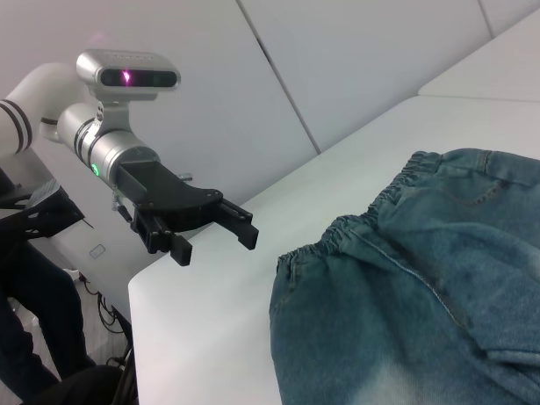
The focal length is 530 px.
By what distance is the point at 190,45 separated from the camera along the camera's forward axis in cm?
83.8

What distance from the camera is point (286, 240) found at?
724 mm

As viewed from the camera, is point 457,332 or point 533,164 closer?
point 457,332

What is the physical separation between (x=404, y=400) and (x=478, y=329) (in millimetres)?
75

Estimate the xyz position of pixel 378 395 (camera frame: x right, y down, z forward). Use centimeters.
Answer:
(8.0, 14.3, 39.4)

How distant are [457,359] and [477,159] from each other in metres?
0.28

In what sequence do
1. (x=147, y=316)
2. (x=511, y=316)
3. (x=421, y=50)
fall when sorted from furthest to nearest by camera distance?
1. (x=421, y=50)
2. (x=147, y=316)
3. (x=511, y=316)

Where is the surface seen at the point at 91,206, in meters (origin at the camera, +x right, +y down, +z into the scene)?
(-0.295, 0.007, 0.887)

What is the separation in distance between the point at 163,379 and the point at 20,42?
0.52m

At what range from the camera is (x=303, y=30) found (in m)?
0.89

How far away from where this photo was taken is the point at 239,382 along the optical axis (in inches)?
19.93

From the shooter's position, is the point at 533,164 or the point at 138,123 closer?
the point at 533,164

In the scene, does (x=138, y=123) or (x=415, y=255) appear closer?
(x=415, y=255)

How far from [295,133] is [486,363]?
2.099 feet

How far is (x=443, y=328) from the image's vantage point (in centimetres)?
40.8

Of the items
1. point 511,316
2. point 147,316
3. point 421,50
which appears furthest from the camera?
point 421,50

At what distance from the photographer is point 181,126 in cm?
87.7

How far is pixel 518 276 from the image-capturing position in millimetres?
407

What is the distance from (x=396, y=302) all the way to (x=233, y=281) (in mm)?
283

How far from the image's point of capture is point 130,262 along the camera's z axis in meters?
0.94

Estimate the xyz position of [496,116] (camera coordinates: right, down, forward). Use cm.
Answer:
(30.1, -11.4, 71.2)

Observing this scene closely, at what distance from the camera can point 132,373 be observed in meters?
0.68

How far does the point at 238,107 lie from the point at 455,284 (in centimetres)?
54.9
